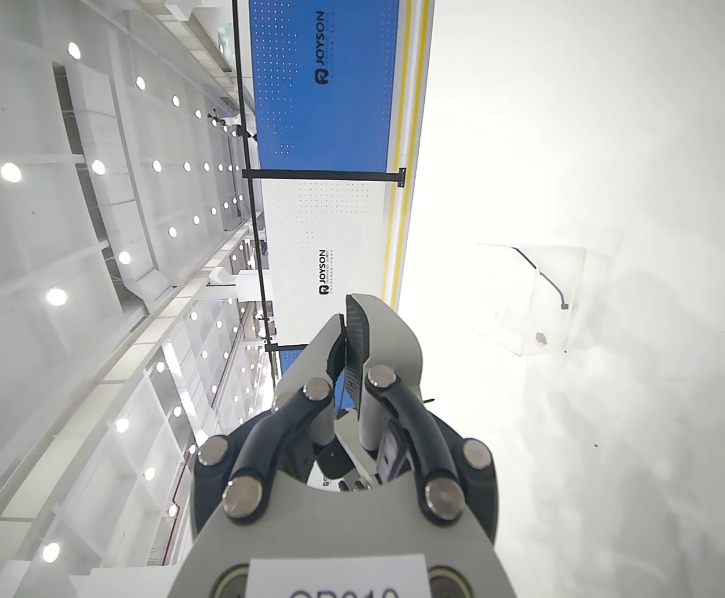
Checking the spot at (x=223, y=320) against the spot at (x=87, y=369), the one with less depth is the spot at (x=87, y=369).
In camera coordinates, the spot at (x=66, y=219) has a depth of 328 cm.
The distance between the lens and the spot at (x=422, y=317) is 54 cm.
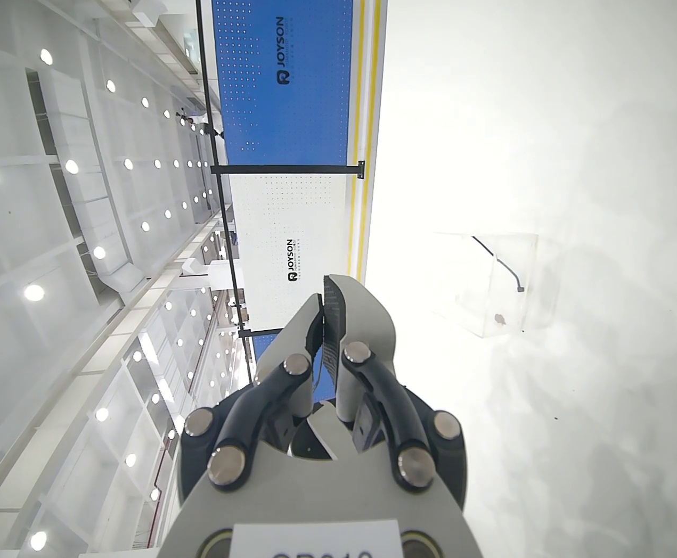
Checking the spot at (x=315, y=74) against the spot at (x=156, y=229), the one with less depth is the spot at (x=315, y=74).
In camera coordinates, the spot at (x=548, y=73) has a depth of 19 cm.
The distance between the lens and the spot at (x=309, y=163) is 188 cm.
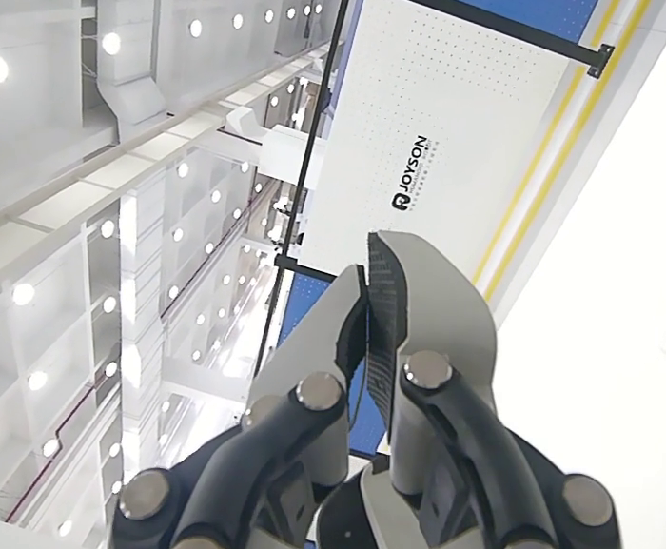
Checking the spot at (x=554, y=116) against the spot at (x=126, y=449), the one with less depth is the spot at (x=554, y=116).
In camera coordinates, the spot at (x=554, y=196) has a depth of 185 cm.
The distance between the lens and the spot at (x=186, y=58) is 576 cm.
